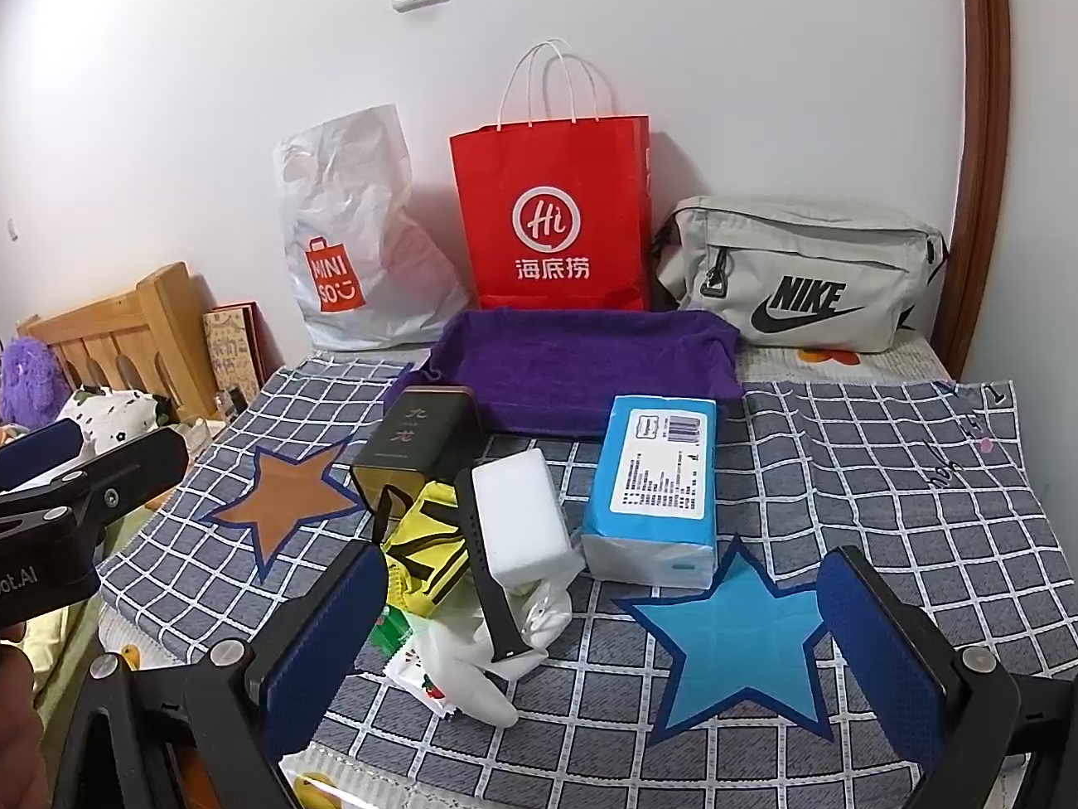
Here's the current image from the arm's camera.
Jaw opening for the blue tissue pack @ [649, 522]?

That'd be about 8.6 cm.

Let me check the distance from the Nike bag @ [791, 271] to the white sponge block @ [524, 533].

The distance is about 44.5 cm.

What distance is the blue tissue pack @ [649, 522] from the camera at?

It's roughly 32.9 cm from the lens.

